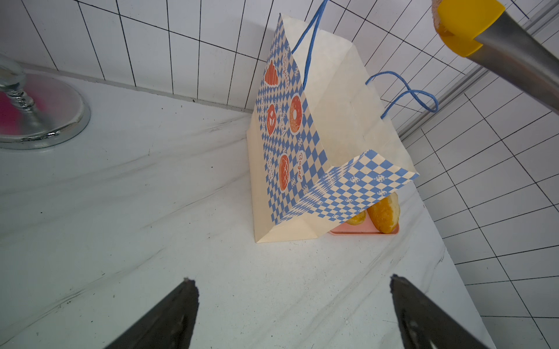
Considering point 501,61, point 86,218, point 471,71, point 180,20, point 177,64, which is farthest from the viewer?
point 471,71

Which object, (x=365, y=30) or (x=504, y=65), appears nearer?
(x=504, y=65)

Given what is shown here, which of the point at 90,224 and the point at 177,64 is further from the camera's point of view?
the point at 177,64

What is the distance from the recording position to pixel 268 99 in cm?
36.4

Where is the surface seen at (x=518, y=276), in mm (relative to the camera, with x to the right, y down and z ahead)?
(640, 264, 541)

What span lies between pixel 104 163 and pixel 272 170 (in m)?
0.308

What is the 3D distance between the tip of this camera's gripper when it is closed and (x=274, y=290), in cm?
31.9

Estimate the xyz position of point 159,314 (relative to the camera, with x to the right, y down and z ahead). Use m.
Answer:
(-0.049, 0.050, 0.075)

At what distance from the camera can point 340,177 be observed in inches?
8.46

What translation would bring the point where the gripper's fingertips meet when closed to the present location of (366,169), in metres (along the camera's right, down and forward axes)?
(0.085, -0.056, 0.119)

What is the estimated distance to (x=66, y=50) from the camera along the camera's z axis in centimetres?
39.1

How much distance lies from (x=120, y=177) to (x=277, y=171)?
291 millimetres

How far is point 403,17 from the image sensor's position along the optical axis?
478mm

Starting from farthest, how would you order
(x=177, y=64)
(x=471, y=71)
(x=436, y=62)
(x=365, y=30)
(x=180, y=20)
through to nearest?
(x=471, y=71) → (x=436, y=62) → (x=365, y=30) → (x=177, y=64) → (x=180, y=20)

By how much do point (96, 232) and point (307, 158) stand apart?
0.347 m

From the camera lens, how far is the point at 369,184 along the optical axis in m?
0.241

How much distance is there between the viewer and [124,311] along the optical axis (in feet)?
0.914

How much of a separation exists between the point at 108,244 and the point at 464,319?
33.65 inches

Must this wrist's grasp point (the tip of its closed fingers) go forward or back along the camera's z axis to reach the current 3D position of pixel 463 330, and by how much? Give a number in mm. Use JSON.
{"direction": "back", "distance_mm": 35}

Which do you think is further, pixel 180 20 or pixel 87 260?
pixel 180 20

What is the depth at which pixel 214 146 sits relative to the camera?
1.525 ft

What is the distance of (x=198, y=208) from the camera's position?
0.383 m

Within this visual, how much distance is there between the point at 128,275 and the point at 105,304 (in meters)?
0.038

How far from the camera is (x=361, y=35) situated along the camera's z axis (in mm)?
493

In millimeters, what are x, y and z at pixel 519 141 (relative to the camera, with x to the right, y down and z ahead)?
(661, -90, 557)

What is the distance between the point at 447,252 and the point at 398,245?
0.764 ft

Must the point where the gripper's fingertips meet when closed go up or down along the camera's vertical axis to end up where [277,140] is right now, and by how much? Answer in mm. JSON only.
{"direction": "up", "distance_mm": 103}
